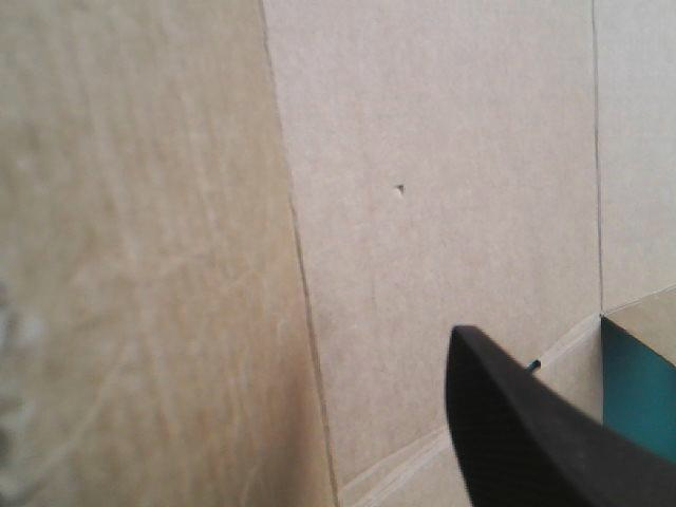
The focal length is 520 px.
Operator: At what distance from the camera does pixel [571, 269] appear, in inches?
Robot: 9.0 inches
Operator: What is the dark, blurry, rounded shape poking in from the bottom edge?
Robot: It looks like a finger of the robot's gripper.
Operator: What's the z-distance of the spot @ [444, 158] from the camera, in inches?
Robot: 6.5 inches
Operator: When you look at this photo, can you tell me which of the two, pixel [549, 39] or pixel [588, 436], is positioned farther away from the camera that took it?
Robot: pixel [549, 39]
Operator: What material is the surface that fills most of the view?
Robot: Brown cardboard
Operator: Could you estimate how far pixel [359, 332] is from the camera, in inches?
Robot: 5.9 inches
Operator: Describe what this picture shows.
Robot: A close-up of plain brown cardboard with creases and a small dark mark, with a blurry black shape at the bottom and a patch of teal at the lower right.
